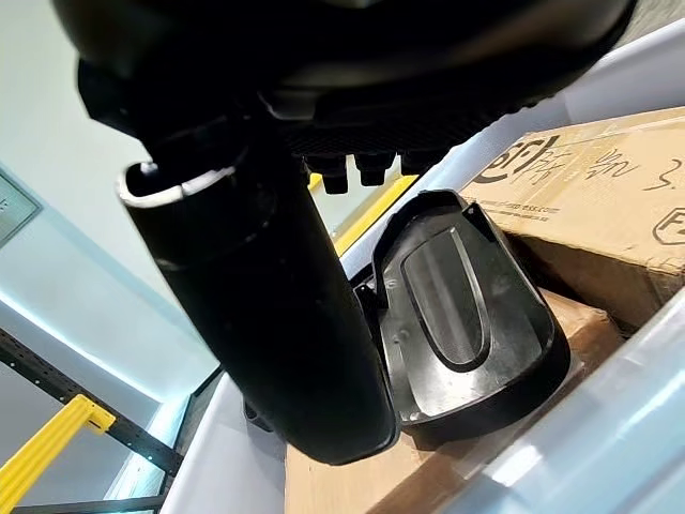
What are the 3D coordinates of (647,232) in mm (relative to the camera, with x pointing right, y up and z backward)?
(161, 18, -171)

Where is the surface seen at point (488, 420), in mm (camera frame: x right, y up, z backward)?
(84, -89, -187)

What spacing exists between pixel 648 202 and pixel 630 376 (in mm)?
147

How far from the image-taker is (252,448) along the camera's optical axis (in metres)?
0.384

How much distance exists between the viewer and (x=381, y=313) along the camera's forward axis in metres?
0.329

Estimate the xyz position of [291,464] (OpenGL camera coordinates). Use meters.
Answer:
(-0.049, -0.193, -0.316)

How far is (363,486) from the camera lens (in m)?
0.229

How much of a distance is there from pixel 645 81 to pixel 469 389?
0.263m

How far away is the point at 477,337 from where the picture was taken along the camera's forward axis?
247mm

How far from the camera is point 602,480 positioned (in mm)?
80

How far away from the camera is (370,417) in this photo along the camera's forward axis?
2.91 inches

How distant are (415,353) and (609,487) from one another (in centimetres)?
19.2

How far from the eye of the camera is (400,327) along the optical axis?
0.988ft

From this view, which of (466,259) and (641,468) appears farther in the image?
(466,259)

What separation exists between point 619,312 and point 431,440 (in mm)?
147

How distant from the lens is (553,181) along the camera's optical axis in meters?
0.270

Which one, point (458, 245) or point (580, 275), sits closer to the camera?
point (580, 275)

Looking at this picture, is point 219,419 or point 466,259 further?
point 219,419

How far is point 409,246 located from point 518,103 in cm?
34.2

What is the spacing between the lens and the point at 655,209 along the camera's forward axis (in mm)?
177

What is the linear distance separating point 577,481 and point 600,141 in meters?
0.279

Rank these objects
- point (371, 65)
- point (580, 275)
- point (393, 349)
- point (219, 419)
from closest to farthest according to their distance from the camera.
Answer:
point (371, 65) < point (580, 275) < point (393, 349) < point (219, 419)

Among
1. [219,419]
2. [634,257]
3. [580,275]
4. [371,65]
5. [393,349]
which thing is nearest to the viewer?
[371,65]
